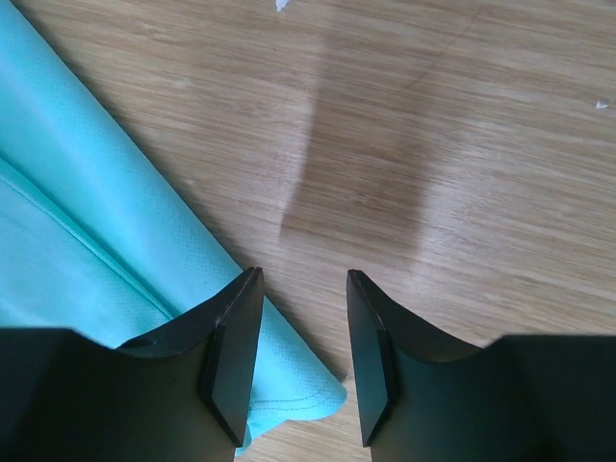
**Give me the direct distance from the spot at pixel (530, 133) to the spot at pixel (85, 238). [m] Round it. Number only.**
0.20

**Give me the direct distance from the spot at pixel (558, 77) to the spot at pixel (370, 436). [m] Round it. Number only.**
0.13

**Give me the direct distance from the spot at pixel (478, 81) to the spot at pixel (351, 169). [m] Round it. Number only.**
0.06

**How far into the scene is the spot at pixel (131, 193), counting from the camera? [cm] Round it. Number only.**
17

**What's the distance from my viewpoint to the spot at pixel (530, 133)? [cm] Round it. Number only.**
14

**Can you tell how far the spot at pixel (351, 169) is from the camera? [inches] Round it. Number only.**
6

